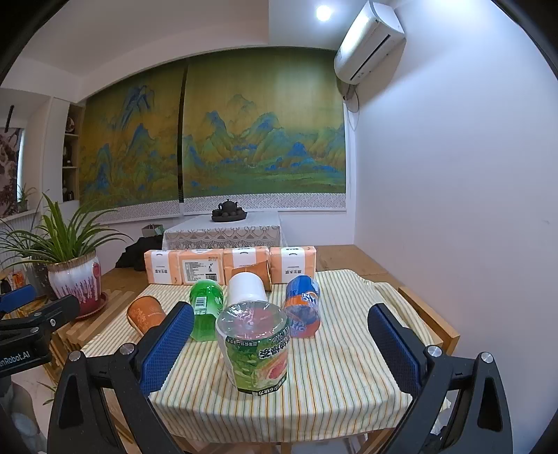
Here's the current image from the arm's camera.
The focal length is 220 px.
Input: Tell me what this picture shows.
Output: A gripper faces a table with a striped cloth holding several containers and a row of boxes, with a potted plant to the left and large green and blue landscape pictures behind.
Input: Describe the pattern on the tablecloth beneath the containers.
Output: thin vertical stripes
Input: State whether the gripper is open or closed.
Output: The gripper is open.
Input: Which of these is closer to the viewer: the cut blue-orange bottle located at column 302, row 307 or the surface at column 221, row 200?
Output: cut blue-orange bottle located at column 302, row 307
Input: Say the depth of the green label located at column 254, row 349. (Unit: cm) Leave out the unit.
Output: 19
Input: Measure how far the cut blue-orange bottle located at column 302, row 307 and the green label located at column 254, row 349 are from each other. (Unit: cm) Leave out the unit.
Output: 14
